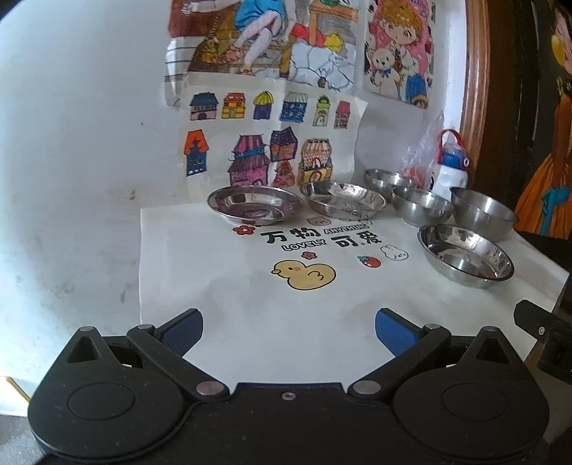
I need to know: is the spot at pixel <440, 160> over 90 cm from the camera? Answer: no
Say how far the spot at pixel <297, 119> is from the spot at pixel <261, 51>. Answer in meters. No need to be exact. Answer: 0.16 m
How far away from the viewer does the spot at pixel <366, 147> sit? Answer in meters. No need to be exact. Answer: 0.59 m
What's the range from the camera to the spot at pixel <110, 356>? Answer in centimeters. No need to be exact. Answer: 6 cm
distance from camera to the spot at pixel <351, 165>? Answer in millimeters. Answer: 583 mm
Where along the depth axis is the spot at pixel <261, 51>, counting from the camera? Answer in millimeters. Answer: 384 mm
